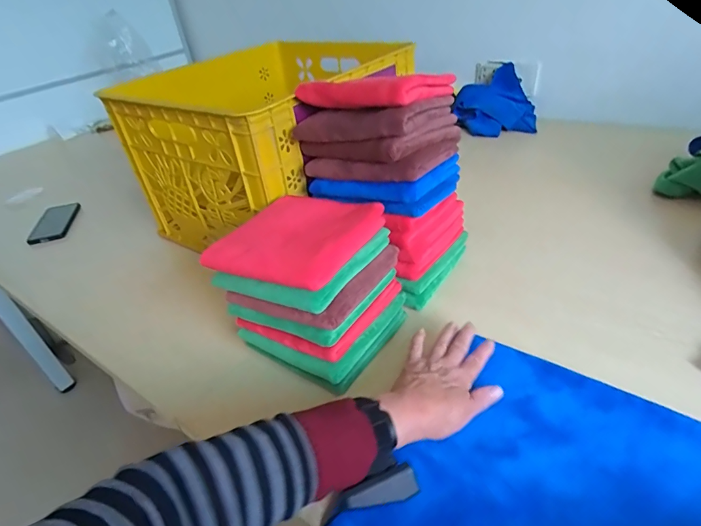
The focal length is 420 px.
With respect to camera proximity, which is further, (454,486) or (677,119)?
(677,119)

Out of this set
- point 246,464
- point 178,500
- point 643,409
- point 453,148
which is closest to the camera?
point 178,500

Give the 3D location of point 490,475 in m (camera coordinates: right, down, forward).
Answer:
(0.135, 0.206, 0.405)

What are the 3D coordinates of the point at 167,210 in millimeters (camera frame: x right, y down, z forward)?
(-374, -106, 854)

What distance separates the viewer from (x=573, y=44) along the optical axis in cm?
122.0

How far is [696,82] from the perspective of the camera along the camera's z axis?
1085 millimetres

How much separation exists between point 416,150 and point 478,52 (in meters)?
1.00

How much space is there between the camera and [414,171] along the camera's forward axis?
51.9 centimetres

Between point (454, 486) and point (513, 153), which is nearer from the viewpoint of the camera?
point (454, 486)

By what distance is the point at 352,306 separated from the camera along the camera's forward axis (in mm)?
485

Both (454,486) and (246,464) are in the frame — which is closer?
(246,464)

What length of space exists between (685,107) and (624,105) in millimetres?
141

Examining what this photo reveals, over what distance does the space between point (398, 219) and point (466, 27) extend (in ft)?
3.72

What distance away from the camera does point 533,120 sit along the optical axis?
123.8cm

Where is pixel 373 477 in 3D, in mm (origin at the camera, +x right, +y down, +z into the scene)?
(21, 193, 375)

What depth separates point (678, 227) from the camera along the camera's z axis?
0.75 meters

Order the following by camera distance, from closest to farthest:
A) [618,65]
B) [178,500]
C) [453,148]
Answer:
[178,500] < [453,148] < [618,65]

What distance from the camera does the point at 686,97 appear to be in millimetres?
1104

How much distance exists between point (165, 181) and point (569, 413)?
719 mm

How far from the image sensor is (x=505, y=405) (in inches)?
18.13

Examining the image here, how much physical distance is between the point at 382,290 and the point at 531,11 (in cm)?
113.8

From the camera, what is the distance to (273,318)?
0.51 meters

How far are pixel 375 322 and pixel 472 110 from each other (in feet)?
3.06
